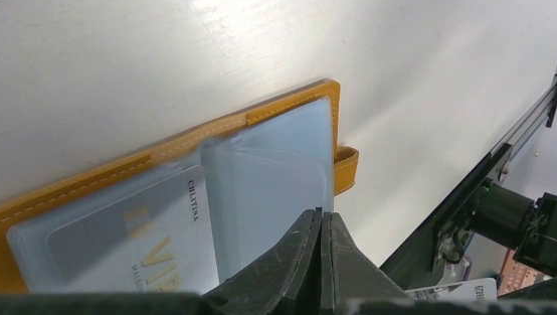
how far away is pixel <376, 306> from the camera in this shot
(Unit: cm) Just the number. 3.2
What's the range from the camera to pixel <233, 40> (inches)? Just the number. 6.5
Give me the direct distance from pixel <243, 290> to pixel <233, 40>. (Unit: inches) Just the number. 4.3
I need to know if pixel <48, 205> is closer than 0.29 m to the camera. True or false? true
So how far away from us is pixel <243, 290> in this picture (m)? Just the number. 0.080
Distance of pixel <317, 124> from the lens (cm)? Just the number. 20.5
